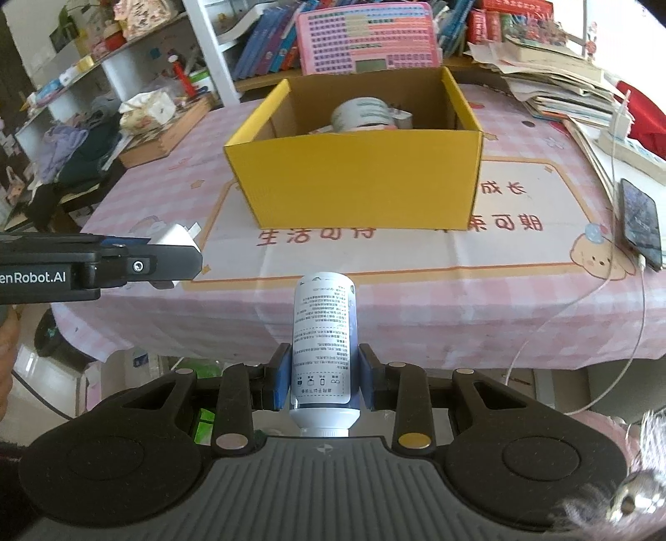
Of the spot at pixel (430, 26) and the slick white cylindrical bottle located at (324, 333), the more remote from the camera is the spot at pixel (430, 26).
In this image, the depth of the spot at pixel (436, 334) is roughly 0.285 m.
Of the pair the spot at pixel (265, 392) and the spot at pixel (457, 337), the one farther out is the spot at pixel (457, 337).
